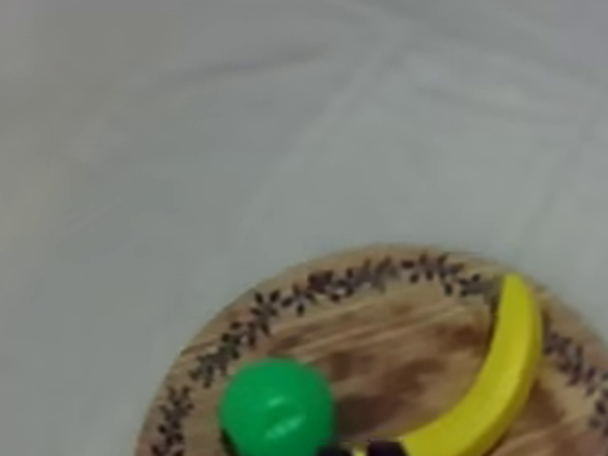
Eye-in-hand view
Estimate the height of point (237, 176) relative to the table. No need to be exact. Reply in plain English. It's 0 millimetres up.
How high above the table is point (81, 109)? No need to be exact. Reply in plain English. Its height is 16 millimetres.
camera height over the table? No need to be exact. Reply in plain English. The camera is at 459 millimetres.
